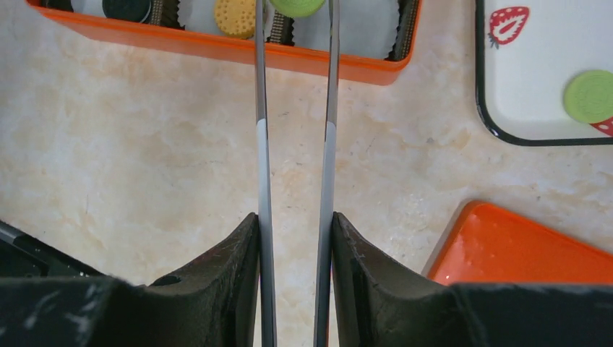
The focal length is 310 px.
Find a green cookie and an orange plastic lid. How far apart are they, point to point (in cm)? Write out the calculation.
Green cookie: at (588, 93), depth ≈ 26.5 cm
Orange plastic lid: at (501, 249), depth ≈ 28.7 cm
Offset in the image plane ≈ 15.2 cm
Depth offset = 28.7 − 26.5 = 2.2 cm
Distance = √(offset in the image plane² + depth offset²) = √(15.2² + 2.2²) = 15.4 cm
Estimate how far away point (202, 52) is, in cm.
28.6
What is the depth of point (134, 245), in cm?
32.1
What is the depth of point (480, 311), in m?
0.032
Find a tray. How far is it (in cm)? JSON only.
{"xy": [552, 45], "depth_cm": 27.3}
